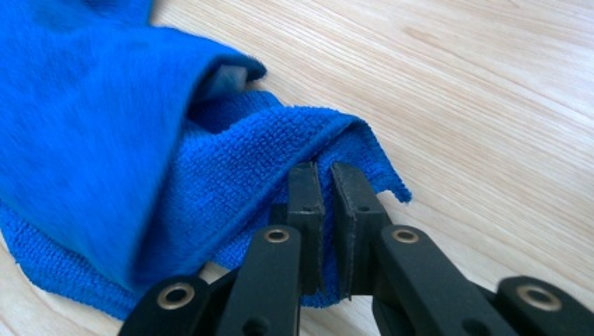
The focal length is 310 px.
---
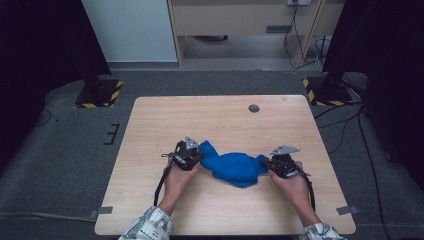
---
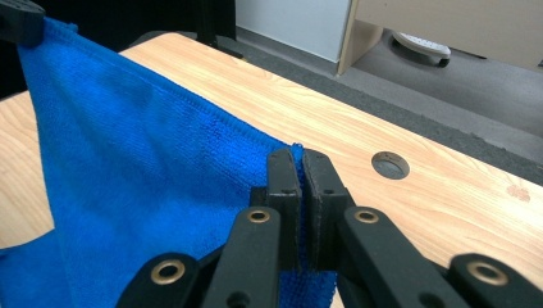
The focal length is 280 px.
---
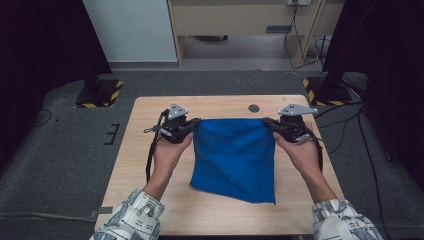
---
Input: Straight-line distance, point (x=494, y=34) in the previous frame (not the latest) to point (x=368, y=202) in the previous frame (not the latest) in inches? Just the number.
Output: 47.1
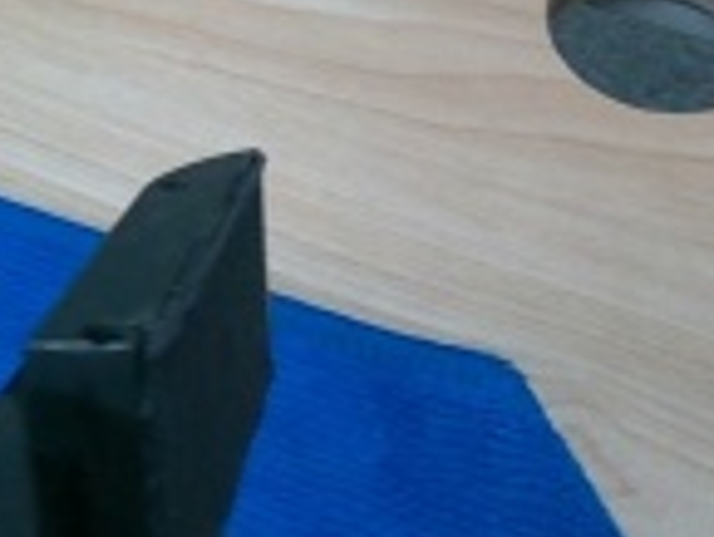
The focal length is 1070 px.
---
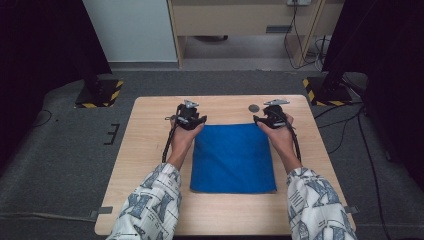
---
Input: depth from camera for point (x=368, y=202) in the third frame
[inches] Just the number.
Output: 13.1
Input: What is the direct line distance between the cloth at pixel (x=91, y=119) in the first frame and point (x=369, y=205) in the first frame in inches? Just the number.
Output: 5.2
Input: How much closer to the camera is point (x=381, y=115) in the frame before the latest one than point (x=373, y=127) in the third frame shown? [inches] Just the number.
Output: 8.4
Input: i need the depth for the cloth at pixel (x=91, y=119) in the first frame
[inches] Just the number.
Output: 5.4
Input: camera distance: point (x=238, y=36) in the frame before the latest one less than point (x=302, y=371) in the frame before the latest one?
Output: No.
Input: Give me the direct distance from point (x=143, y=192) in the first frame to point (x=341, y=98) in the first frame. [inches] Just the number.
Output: 4.1
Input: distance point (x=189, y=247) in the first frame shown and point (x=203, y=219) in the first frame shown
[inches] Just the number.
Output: 0.4
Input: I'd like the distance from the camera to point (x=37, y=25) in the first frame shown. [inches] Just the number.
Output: 6.1
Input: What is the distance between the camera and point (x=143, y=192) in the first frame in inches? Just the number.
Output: 4.0
